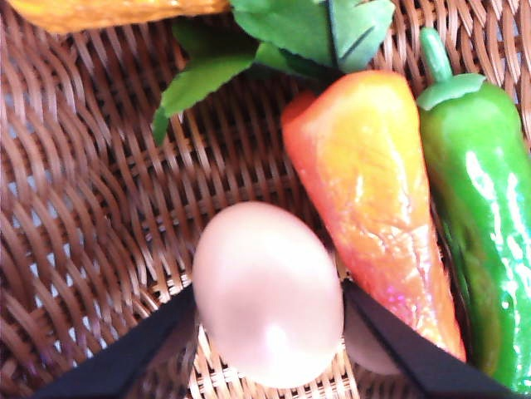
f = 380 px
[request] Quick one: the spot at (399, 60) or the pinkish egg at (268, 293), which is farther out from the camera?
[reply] spot at (399, 60)
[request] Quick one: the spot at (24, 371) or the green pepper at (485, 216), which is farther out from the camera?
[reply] green pepper at (485, 216)
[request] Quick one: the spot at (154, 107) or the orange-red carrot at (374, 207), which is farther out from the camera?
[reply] spot at (154, 107)
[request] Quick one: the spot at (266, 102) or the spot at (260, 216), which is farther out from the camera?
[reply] spot at (266, 102)
